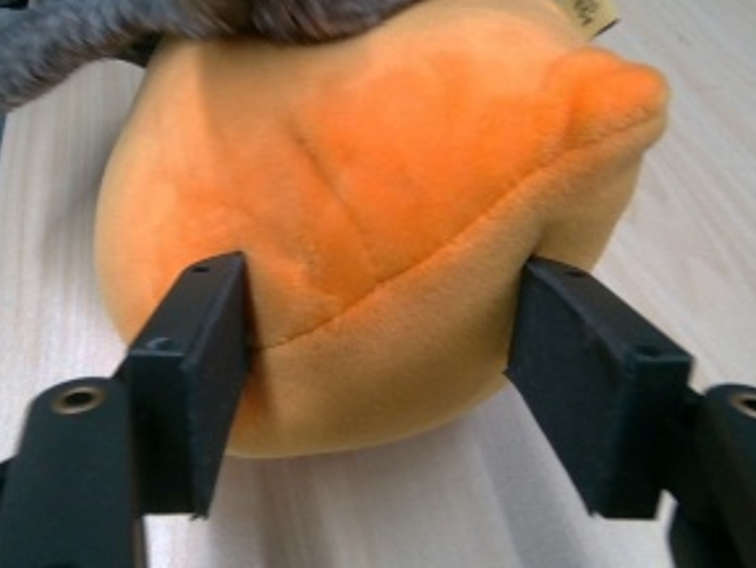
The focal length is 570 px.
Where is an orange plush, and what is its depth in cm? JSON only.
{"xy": [412, 155], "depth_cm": 8.9}
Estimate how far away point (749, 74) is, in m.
0.298
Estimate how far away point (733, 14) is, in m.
0.340
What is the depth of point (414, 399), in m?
0.100
